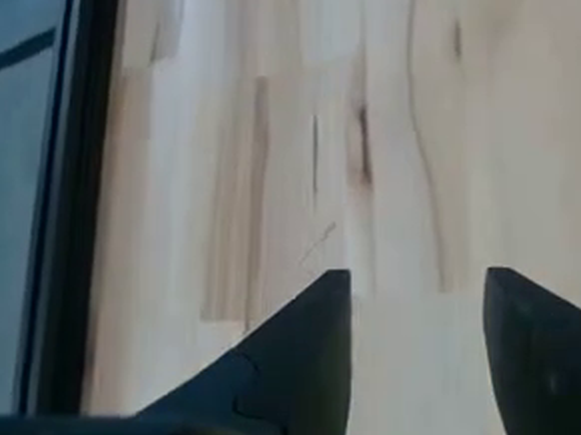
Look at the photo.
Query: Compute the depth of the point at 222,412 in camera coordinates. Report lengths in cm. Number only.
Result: 6.3
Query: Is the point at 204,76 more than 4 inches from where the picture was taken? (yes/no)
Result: yes
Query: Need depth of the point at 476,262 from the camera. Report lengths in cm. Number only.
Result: 18.0
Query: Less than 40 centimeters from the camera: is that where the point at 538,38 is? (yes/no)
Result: yes
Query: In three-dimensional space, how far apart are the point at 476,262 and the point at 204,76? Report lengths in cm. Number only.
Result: 14.7
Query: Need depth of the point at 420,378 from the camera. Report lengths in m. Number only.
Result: 0.186
